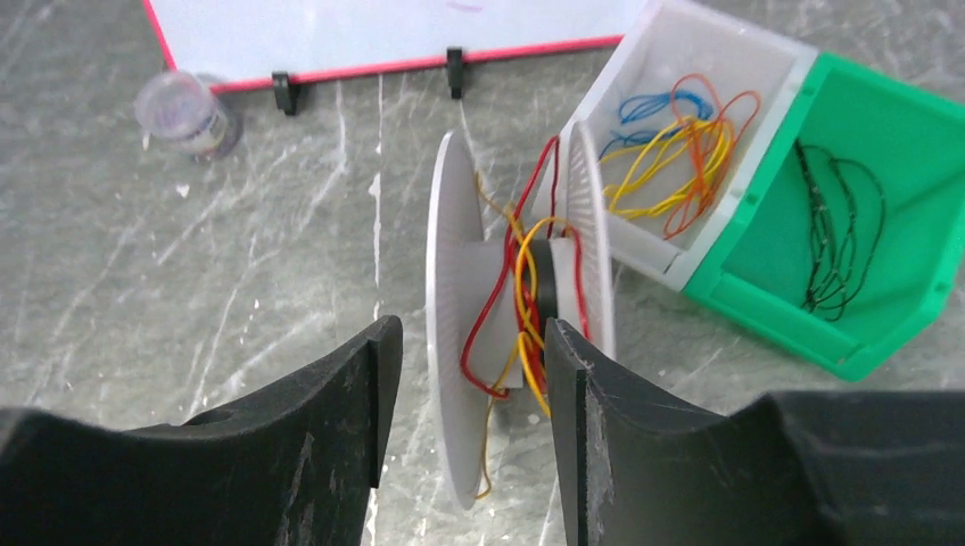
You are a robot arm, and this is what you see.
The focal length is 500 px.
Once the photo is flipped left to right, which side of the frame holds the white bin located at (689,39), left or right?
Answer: left
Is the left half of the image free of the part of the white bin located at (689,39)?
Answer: yes
